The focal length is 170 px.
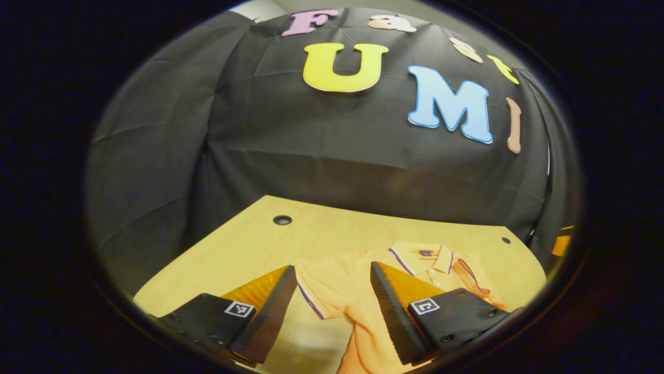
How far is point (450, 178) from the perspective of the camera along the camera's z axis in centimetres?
49.4

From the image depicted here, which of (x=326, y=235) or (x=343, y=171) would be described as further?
(x=343, y=171)

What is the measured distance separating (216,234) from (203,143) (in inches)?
25.24

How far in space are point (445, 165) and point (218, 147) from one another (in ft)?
3.18

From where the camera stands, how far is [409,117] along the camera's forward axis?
0.47 meters

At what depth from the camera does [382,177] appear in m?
0.54

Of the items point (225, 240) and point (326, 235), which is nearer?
point (225, 240)

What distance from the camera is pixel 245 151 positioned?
61.1 cm

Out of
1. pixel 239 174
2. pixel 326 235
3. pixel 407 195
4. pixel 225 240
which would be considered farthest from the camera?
pixel 239 174

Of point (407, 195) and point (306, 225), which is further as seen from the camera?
point (407, 195)

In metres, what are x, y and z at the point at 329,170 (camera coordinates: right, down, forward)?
(-0.008, -0.083, 0.568)

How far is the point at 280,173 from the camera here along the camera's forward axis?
604 mm

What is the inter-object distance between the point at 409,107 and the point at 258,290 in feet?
2.11

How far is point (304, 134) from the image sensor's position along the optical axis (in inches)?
21.80

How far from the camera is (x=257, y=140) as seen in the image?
23.23 inches

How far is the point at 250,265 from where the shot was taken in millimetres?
268

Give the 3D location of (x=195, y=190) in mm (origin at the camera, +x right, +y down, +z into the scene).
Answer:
(-735, -5, 669)

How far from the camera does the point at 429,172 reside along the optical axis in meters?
0.51

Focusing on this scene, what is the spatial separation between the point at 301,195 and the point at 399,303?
0.57m

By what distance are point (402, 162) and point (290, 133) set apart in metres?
0.41

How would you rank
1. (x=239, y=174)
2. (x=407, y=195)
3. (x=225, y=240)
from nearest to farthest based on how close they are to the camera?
1. (x=225, y=240)
2. (x=407, y=195)
3. (x=239, y=174)

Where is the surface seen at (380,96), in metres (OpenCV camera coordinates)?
(0.169, -0.377, 0.472)

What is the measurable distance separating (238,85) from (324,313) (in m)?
0.96
